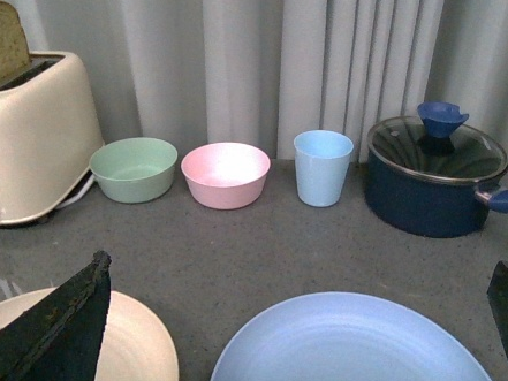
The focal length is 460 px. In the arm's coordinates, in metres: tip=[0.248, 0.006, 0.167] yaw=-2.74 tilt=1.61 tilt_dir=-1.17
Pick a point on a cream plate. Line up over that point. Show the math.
Cream plate: pixel (137, 362)
Where the gripper would land: below the picture
Gap right in the picture ≈ -0.117 m
Gap up in the picture ≈ 0.185 m
Picture right, in the arm's axes = (cos(yaw), sin(yaw)) = (cos(-2.74), sin(-2.74)) = (-0.920, -0.391)
Picture up, in the arm's axes = (-sin(yaw), cos(yaw)) = (0.391, -0.920)
Move = gap right · picture right + gap up · picture up = -0.117 · (-0.920, -0.391) + 0.185 · (0.391, -0.920) = (0.180, -0.124) m
New position = tip + move = (0.248, 0.006) + (0.180, -0.124) = (0.428, -0.118) m
Length of the move = √(0.180² + (-0.124)²) = 0.219 m
Lined up already (within 0.02 m)? 0.219 ≥ 0.02, so no
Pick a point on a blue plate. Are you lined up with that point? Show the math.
Blue plate: pixel (356, 374)
Where the gripper would land: below the picture
Gap right in the picture ≈ 0.066 m
Gap up in the picture ≈ 0.183 m
Picture right, in the arm's axes = (cos(yaw), sin(yaw)) = (cos(-2.74), sin(-2.74)) = (-0.920, -0.391)
Picture up, in the arm's axes = (-sin(yaw), cos(yaw)) = (0.391, -0.920)
Move = gap right · picture right + gap up · picture up = 0.066 · (-0.920, -0.391) + 0.183 · (0.391, -0.920) = (0.011, -0.194) m
New position = tip + move = (0.248, 0.006) + (0.011, -0.194) = (0.259, -0.188) m
Length of the move = √(0.011² + (-0.194)²) = 0.194 m
Lined up (within 0.02 m)? 0.194 ≥ 0.02, so no
